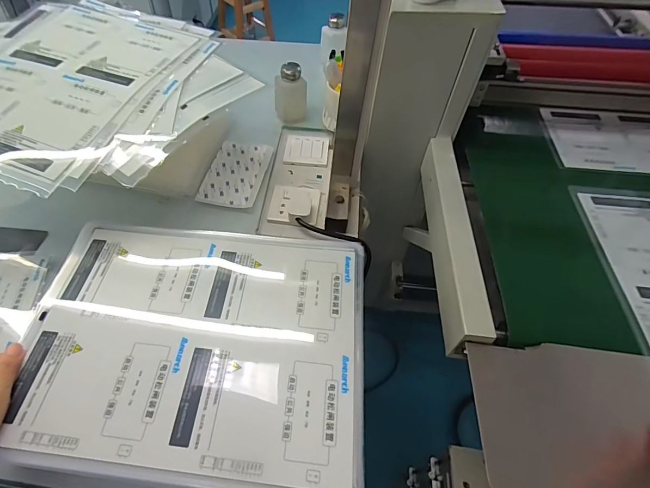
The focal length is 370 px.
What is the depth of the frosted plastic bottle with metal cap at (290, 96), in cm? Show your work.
Edge pixels: (290, 61), (290, 123)
Actual size ~ 12.7 cm
Size in pixels = 123 - 61 = 62 px
Distance = focal length * actual size / size in pixels = 370 * 12.7 / 62 = 75.8 cm
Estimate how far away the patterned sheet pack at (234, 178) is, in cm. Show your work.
Edge pixels: (246, 143), (221, 206)
Actual size ~ 12.6 cm
Size in pixels = sqrt((246 - 221)**2 + (206 - 143)**2) = 68 px
Distance = focal length * actual size / size in pixels = 370 * 12.6 / 68 = 68.6 cm
